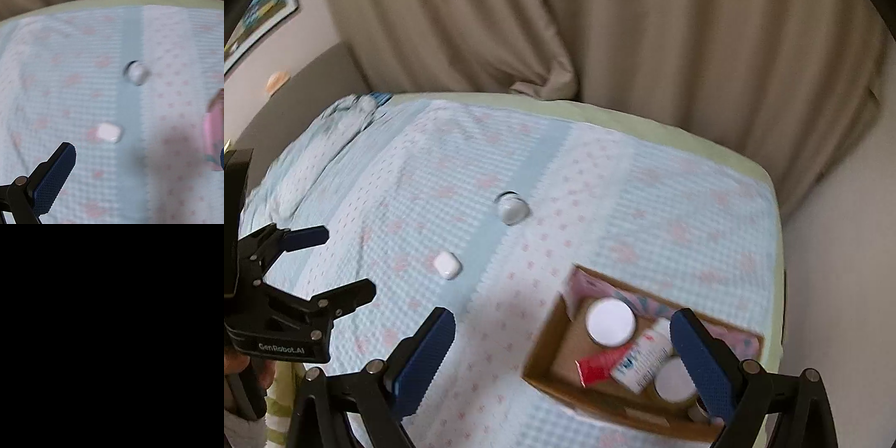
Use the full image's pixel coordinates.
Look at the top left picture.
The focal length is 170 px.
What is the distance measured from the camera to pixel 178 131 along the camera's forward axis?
0.426m

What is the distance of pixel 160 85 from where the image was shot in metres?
0.487

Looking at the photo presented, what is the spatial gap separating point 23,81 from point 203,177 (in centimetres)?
65.8

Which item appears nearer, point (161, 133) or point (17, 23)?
point (161, 133)

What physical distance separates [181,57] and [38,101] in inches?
19.27

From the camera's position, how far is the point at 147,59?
52.7cm

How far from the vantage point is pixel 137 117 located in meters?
0.460

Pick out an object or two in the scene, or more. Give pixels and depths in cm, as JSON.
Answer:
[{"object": "small rounded white case", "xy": [108, 133], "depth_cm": 44.9}, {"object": "pale blue checked bed cover", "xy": [82, 98], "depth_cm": 50.8}, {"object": "round white lidded pot", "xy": [136, 72], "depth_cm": 45.7}]

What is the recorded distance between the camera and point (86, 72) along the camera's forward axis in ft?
1.778

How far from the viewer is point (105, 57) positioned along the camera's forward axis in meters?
0.555

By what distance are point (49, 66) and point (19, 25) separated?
0.421 metres

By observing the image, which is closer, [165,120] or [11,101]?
[165,120]

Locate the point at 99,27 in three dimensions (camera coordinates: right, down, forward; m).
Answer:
(-0.062, -0.325, 0.621)

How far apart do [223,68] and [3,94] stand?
31.34 inches

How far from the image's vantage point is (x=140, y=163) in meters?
0.411

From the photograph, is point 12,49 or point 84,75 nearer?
point 84,75

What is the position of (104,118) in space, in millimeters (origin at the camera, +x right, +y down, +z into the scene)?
(-21, 19, 473)

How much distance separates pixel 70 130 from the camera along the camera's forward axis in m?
0.476
